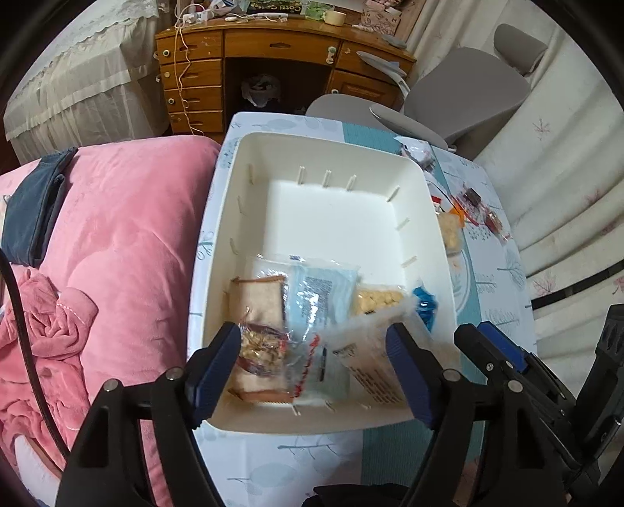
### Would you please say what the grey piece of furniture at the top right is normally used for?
It is a chair, normally used for sitting on.

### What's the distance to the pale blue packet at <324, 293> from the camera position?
25.6 centimetres

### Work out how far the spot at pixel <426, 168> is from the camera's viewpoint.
37.2 centimetres

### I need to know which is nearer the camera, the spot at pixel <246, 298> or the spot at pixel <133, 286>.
the spot at pixel <246, 298>

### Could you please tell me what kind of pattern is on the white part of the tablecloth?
Plant-like sprigs and leaves

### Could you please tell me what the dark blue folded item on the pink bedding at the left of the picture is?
A folded piece of clothing

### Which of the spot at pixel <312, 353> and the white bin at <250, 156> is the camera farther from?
the white bin at <250, 156>

